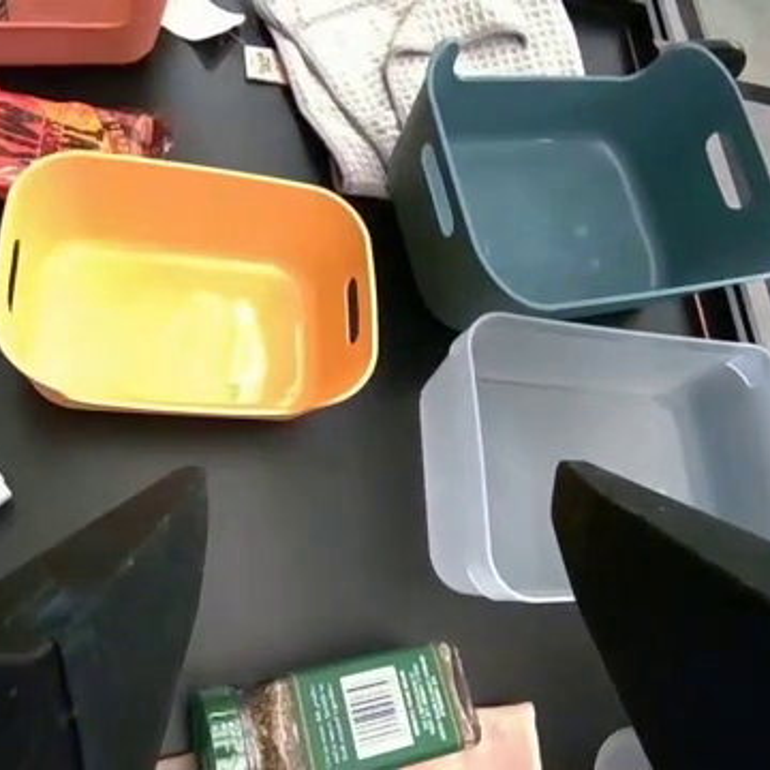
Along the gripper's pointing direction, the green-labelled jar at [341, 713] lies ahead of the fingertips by 10 centimetres.
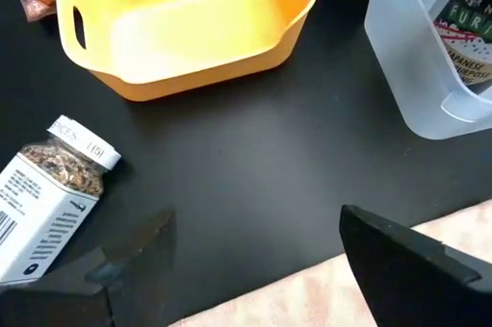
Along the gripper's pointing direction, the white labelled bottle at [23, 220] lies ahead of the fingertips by 5 centimetres.
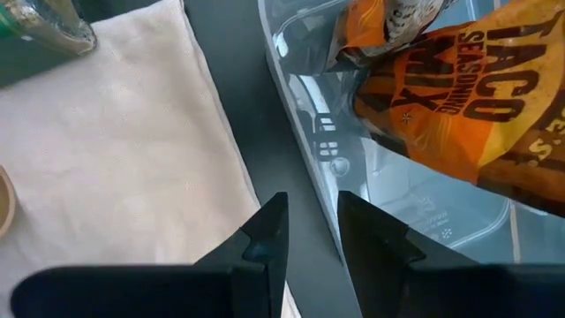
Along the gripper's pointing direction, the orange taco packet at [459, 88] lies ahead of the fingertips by 1 centimetre.
